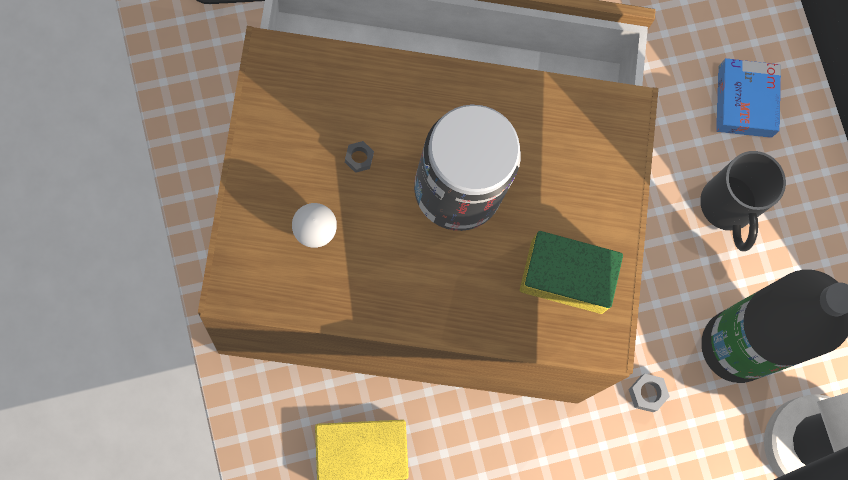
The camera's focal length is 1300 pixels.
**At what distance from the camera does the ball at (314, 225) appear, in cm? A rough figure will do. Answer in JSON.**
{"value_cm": 123}

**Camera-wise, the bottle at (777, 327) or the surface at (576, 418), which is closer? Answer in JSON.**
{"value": "bottle at (777, 327)"}

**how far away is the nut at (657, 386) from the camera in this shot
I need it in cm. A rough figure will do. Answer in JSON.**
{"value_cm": 151}

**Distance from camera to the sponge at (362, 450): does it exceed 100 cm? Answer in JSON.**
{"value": true}

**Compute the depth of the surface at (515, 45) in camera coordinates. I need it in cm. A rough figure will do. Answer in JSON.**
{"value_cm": 145}

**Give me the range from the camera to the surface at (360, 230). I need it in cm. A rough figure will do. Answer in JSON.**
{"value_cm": 127}

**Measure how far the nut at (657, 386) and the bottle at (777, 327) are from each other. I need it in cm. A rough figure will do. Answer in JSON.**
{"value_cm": 24}

